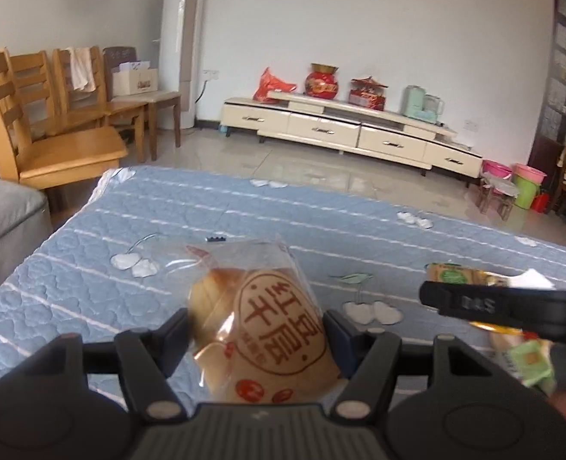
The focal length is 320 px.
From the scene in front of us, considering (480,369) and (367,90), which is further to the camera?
(367,90)

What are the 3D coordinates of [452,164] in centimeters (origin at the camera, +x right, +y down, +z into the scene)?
(143.0, -55.4, 241.0)

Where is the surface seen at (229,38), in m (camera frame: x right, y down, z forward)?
(-0.452, -1.721, 2.497)

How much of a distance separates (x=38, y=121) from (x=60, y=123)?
0.175 metres

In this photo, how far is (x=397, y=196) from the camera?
6.644ft

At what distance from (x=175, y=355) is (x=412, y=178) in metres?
2.569

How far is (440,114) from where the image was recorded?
2417mm

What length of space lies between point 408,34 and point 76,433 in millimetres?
2926

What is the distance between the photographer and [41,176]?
0.712 meters

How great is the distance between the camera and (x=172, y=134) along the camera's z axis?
8.496 feet

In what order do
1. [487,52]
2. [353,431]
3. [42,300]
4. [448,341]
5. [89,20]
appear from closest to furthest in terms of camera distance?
1. [353,431]
2. [448,341]
3. [42,300]
4. [89,20]
5. [487,52]

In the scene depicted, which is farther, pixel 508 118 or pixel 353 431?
pixel 508 118

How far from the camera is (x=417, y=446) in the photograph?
4.7 cm

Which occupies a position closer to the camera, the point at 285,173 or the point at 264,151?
the point at 285,173

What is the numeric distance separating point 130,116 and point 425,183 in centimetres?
217.0

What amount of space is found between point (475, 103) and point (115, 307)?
2988 mm

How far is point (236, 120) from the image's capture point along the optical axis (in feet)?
8.717

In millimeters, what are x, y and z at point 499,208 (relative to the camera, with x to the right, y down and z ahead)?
(1642, -171, 2033)

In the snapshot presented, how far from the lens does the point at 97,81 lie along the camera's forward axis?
1776mm

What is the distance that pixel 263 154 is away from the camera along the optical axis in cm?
241.1

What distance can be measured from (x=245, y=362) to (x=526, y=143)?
10.889 feet

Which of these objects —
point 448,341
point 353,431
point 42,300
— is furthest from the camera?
point 42,300

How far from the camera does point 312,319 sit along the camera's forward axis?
0.125m
